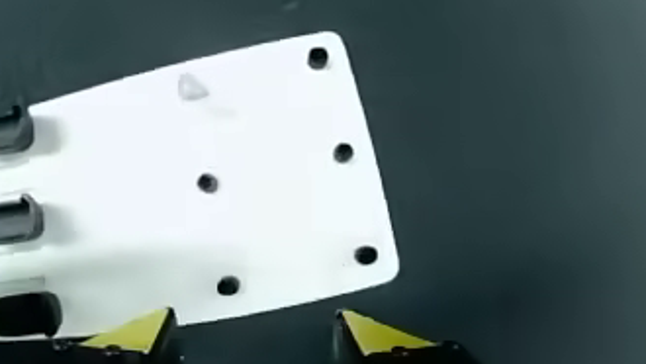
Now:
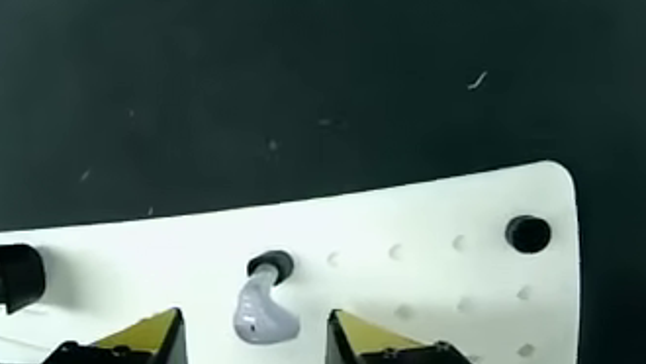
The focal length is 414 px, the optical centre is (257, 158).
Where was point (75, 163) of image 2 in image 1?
[59, 64]
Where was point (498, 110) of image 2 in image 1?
[301, 14]
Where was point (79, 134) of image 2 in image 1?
[63, 47]
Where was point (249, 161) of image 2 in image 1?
[174, 46]
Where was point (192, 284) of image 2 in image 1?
[142, 110]
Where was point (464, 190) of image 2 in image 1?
[284, 44]
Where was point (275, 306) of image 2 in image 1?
[197, 80]
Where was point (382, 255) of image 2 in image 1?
[246, 76]
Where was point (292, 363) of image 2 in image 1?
[203, 143]
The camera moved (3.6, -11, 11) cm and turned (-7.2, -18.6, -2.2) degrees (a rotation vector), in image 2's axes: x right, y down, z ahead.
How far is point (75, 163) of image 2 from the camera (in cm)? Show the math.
In image 1: (59, 64)
Lens distortion: too large to triangulate
Depth ~ 18.0 cm
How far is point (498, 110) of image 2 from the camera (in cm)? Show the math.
In image 1: (301, 14)
Lens distortion: too large to triangulate
Depth ~ 11.7 cm
